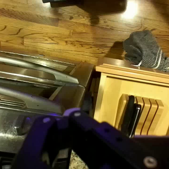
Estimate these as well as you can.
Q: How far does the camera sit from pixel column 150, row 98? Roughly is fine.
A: Approx. 0.56 metres
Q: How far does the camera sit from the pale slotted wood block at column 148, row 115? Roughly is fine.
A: Approx. 0.54 metres
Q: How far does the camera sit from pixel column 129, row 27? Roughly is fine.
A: Approx. 1.19 metres
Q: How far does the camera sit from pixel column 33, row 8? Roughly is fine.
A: Approx. 1.25 metres
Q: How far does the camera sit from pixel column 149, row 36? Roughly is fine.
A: Approx. 0.67 metres
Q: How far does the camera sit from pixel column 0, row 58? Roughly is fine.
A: Approx. 0.80 metres
